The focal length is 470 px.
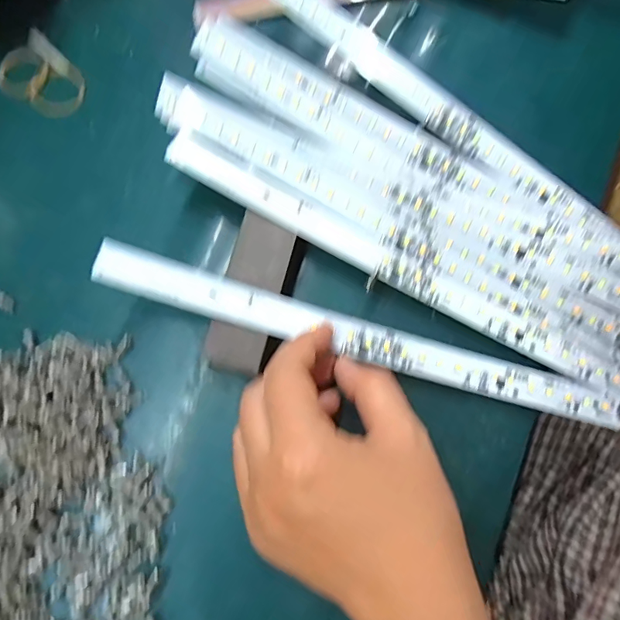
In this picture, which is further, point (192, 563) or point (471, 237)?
point (471, 237)

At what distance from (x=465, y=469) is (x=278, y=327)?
124 millimetres

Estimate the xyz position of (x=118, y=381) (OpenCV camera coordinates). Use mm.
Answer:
(-103, 38, 254)

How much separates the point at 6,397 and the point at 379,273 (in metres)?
0.206

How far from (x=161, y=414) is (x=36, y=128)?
202 mm

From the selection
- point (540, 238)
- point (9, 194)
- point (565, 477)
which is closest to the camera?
point (540, 238)

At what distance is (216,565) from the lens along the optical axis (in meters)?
0.230

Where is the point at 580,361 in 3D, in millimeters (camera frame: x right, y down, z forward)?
(147, 28, 249)

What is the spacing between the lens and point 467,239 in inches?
10.22

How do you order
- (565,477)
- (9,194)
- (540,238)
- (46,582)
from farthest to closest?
(565,477) → (9,194) → (540,238) → (46,582)

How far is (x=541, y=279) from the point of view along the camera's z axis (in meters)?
0.257

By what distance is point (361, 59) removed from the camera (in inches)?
11.62

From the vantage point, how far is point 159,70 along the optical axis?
311 millimetres

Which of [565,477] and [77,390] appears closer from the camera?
[77,390]

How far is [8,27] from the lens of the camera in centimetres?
32.1

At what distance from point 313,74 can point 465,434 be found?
221 mm

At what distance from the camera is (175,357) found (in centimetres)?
26.1

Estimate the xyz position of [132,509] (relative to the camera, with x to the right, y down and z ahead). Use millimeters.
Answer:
(-89, 100, 234)

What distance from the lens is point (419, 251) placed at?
262 millimetres

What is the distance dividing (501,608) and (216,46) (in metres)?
0.417

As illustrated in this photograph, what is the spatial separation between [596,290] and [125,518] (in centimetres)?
27.7

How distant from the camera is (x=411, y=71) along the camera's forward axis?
0.952 feet

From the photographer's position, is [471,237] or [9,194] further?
[9,194]
